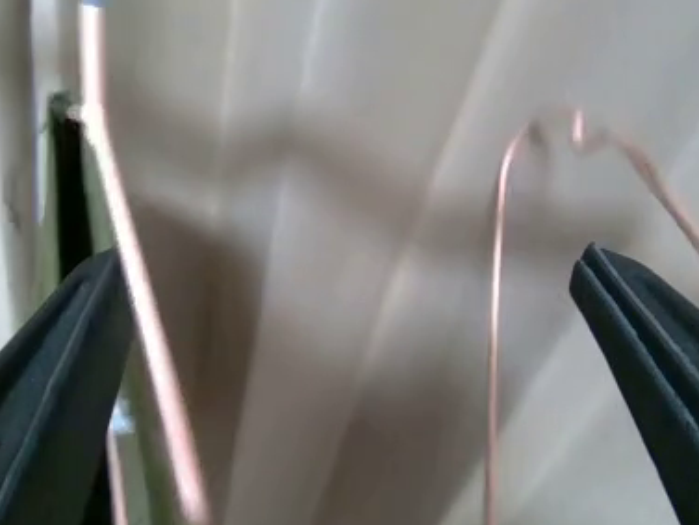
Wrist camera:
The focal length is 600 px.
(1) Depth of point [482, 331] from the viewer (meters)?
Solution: About 0.478 m.
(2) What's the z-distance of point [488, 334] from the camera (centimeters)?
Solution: About 47.9 cm.
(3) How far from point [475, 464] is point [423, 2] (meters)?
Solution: About 0.430 m.
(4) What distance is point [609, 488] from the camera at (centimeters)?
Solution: About 58.0 cm.
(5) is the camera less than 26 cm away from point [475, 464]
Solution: No.
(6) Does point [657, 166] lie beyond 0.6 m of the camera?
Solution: No.
